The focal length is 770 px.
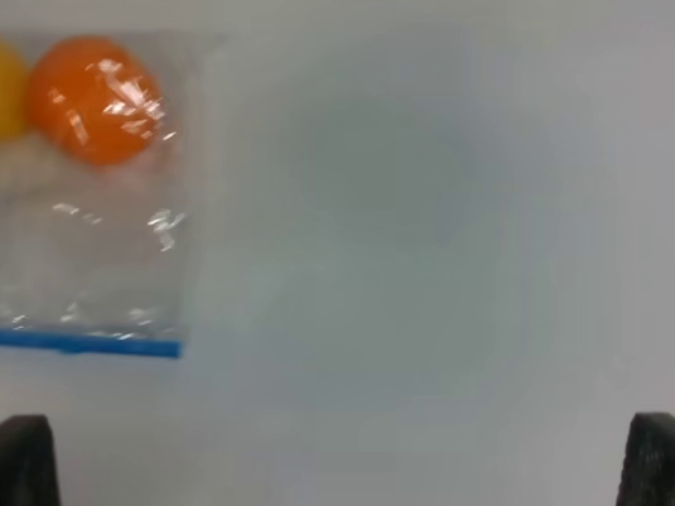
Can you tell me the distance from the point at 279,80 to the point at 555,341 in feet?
0.785

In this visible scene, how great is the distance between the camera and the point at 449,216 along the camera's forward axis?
0.448 meters

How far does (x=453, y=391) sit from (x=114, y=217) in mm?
228

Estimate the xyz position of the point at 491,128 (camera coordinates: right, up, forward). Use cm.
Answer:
(9.3, 7.6, 47.2)

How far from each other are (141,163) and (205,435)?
0.583 feet

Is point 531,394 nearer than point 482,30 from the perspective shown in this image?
Yes

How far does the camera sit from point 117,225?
466 mm

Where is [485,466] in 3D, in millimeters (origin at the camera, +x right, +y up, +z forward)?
(74, -107, 385)

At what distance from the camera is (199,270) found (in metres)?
0.449

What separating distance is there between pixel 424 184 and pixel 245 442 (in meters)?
0.181

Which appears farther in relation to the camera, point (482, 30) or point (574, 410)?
point (482, 30)

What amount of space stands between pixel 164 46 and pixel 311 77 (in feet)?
0.344

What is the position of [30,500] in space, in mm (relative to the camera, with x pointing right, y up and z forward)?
(-43, -35, 107)

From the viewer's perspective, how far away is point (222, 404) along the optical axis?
1.359 ft

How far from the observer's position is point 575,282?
42.4 centimetres

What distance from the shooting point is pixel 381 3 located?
0.524m

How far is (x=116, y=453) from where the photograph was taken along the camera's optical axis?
1.349ft

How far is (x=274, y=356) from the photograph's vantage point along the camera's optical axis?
0.421 metres

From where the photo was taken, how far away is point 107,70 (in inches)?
17.33

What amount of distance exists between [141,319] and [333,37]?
0.737 feet
